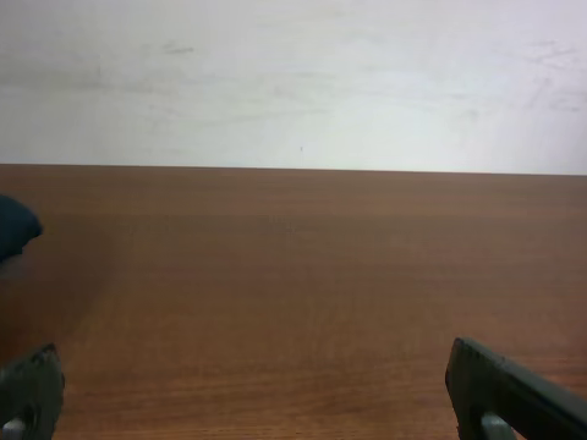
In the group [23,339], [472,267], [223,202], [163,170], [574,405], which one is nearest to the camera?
[574,405]

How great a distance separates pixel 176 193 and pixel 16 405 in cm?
48.4

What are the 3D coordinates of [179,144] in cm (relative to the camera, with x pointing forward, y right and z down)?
(59.9, -17.7, -11.6)

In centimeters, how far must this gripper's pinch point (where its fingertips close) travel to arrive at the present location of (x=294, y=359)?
23.2

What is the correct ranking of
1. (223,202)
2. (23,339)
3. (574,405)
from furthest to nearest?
1. (223,202)
2. (23,339)
3. (574,405)

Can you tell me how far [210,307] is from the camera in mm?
353

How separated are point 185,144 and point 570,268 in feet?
1.73

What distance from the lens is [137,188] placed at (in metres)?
0.54

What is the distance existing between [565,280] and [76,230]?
0.55 m

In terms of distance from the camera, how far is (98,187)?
1.739ft

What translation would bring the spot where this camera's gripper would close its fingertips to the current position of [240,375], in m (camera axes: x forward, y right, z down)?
(0.200, -0.031, 0.083)

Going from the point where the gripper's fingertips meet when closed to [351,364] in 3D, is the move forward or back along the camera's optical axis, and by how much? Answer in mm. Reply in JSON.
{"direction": "forward", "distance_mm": 223}

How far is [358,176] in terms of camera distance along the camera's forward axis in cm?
65.2

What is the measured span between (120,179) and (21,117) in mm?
169

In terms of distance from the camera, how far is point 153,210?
1.616 ft

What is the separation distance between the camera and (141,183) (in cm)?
55.4

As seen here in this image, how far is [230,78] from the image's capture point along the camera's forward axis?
1.855ft

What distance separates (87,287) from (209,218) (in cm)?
17.2

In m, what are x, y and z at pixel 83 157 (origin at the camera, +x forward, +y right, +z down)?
(0.582, -0.323, -0.097)

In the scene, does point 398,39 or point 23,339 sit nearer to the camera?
point 23,339

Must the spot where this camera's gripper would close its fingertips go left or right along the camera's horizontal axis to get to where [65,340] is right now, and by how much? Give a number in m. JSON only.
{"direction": "left", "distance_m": 0.174}

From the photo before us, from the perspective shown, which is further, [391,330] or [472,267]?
[472,267]

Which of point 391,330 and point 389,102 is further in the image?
point 389,102

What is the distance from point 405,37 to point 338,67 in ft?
0.34

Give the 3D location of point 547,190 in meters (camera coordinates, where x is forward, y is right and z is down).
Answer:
(0.681, 0.411, -0.049)

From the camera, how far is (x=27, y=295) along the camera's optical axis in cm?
34.0

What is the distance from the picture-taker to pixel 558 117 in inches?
27.11
